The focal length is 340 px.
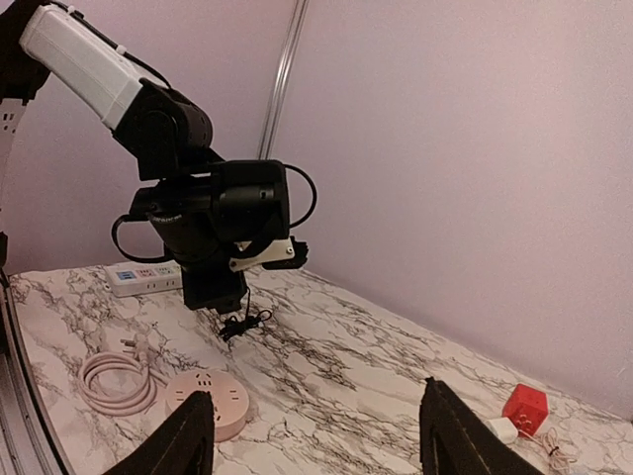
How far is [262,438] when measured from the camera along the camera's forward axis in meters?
0.35

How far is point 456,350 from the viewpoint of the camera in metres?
0.65

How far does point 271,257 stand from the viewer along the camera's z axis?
368 millimetres

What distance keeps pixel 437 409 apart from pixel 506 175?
690mm

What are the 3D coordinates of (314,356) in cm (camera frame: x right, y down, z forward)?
(1.0, 20.1, 54.2)

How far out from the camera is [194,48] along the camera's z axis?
73.2 centimetres

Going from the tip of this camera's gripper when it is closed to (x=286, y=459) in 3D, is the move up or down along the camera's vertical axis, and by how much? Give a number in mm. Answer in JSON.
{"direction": "down", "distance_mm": 200}

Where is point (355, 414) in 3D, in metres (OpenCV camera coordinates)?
(0.066, 0.247, 0.424)

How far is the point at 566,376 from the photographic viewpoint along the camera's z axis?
546 millimetres

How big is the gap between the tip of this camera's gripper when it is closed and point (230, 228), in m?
0.21

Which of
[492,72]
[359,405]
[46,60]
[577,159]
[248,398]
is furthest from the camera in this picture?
[492,72]

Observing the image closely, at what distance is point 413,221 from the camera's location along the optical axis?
0.76 m

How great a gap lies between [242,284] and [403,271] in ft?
1.71

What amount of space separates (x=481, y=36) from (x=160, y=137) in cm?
74.1

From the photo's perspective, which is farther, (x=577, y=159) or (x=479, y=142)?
(x=479, y=142)

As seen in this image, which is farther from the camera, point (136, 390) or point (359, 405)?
point (359, 405)

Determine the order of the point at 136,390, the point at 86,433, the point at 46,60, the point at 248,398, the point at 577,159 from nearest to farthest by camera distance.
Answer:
the point at 46,60, the point at 86,433, the point at 136,390, the point at 248,398, the point at 577,159

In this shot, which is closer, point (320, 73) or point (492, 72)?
point (492, 72)

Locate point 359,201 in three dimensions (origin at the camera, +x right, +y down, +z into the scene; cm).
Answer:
(12.9, -8.4, 84.7)

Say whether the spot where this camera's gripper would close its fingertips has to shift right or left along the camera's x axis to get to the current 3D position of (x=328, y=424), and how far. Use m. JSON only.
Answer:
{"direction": "right", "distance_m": 0.026}

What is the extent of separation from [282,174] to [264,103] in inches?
31.20

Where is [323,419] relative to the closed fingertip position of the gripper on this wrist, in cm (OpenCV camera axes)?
(2.0, 18.9, 31.0)

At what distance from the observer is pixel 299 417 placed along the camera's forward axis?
39.9cm

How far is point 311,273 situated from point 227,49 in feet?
2.12

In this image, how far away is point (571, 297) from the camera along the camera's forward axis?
54.9 centimetres

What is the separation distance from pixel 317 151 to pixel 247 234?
677 mm

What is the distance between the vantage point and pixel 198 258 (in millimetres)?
316
